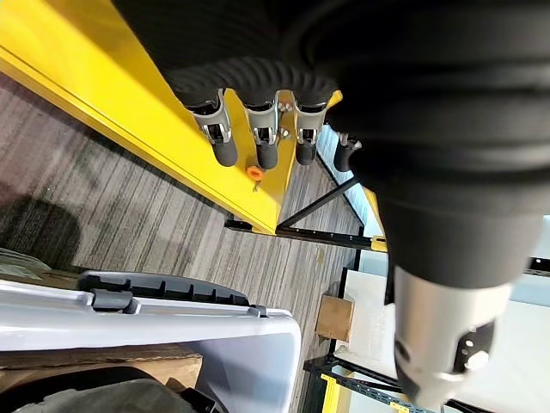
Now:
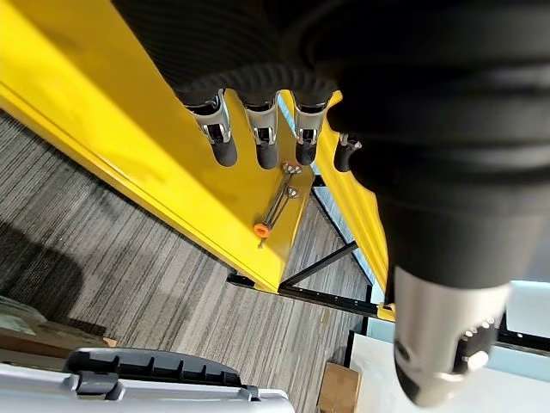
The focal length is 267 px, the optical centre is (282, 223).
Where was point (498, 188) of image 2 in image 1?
on the gripper
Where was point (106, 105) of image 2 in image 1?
[71, 32]
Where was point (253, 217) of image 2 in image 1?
[245, 159]
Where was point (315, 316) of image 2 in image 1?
[311, 255]
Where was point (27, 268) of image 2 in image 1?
[20, 220]
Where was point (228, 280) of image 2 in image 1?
[225, 225]
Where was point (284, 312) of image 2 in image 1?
[282, 253]
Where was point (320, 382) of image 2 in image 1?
[318, 312]
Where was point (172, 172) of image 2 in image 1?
[154, 110]
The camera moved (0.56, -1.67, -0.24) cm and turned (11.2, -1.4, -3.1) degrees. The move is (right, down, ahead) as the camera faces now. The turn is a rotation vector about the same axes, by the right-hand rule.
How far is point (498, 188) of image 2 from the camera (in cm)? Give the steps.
Same point in image 1: it moves with the camera, so can't triangulate
Depth by eye ≈ 4.8 cm
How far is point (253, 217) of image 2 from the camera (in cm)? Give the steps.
Same point in image 1: (245, 159)
Lens distortion: small
With the camera's turn undone = (245, 159) rotated by (-11.2, 1.4, 3.1) degrees = (255, 211)
Parallax in y = 211 - 217 = -6 px, too small to triangulate
Depth by eye ≈ 70.7 cm
